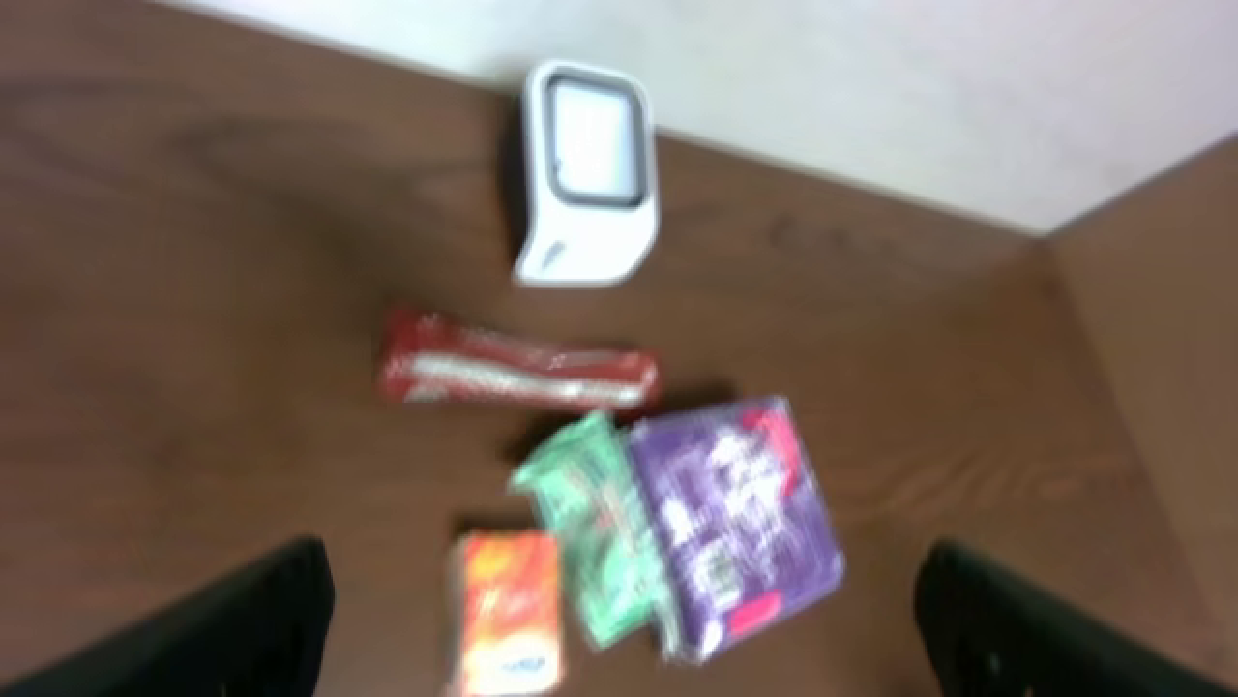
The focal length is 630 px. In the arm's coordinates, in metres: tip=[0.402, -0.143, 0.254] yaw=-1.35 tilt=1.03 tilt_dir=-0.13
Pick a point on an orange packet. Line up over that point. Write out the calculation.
Orange packet: pixel (505, 568)
Spot straight below the gripper: (347, 639)
Error right in the image ≈ 0.064 m
Error up in the image ≈ 0.034 m
Image right, in the arm's axes = (cos(yaw), sin(yaw)) = (cos(-1.35), sin(-1.35)) = (0.219, -0.976)
Image up, in the arm's axes = (-sin(yaw), cos(yaw)) = (0.976, 0.219)
Move = error right × image right + error up × image up = 0.064 × (0.219, -0.976) + 0.034 × (0.976, 0.219) = (0.047, -0.055) m
Goal = tip + move = (0.402, -0.143) + (0.047, -0.055) = (0.449, -0.198) m
Distance to move = √(0.047² + (-0.055)²) = 0.072 m
Lined up before moving (within 0.02 m)? 0.072 ≥ 0.02, so no
